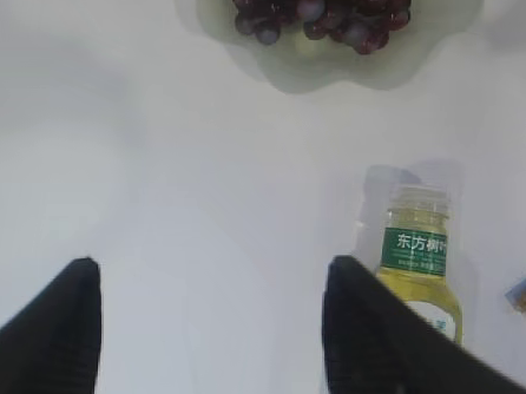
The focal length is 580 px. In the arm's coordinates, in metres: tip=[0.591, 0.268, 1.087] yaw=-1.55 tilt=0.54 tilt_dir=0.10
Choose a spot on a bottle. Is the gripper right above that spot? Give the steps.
Bottle: pixel (414, 253)
Spot straight below the gripper: (224, 261)
Offset right in the picture ≈ 0.125 m
Offset up in the picture ≈ 0.008 m
Picture right, in the arm's axes = (cos(yaw), sin(yaw)) = (cos(-1.55), sin(-1.55)) = (0.021, -1.000)
Picture up, in the arm's axes = (-sin(yaw), cos(yaw)) = (1.000, 0.021)
Move = offset right × picture right + offset up × picture up = 0.125 × (0.021, -1.000) + 0.008 × (1.000, 0.021) = (0.011, -0.125) m
Goal = tip + move = (0.591, 0.268) + (0.011, -0.125) = (0.602, 0.143) m
Distance to move = √(0.011² + (-0.125)²) = 0.125 m
Lined up (within 0.02 m)? 0.125 ≥ 0.02, so no
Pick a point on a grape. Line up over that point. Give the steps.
Grape: pixel (311, 5)
Spot straight below the gripper: (224, 261)
Offset right in the picture ≈ 0.058 m
Offset up in the picture ≈ 0.167 m
Picture right, in the arm's axes = (cos(yaw), sin(yaw)) = (cos(-1.55), sin(-1.55)) = (0.021, -1.000)
Picture up, in the arm's axes = (-sin(yaw), cos(yaw)) = (1.000, 0.021)
Move = offset right × picture right + offset up × picture up = 0.058 × (0.021, -1.000) + 0.167 × (1.000, 0.021) = (0.168, -0.054) m
Goal = tip + move = (0.591, 0.268) + (0.168, -0.054) = (0.759, 0.214) m
Distance to move = √(0.168² + (-0.054)²) = 0.176 m
Lined up to begin with (within 0.02 m)? 0.176 ≥ 0.02, so no
